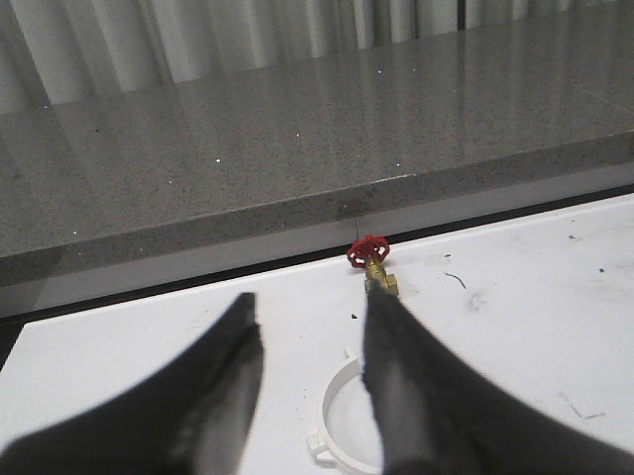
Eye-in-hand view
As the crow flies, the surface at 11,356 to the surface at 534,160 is 64.7 centimetres.
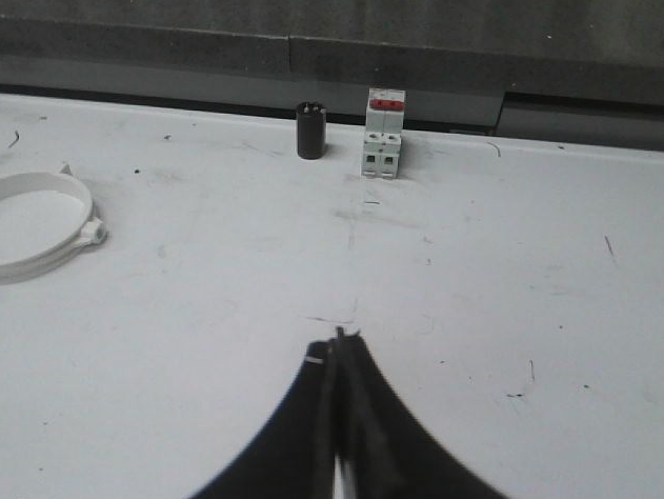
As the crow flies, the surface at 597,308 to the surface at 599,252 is 6.8 centimetres.
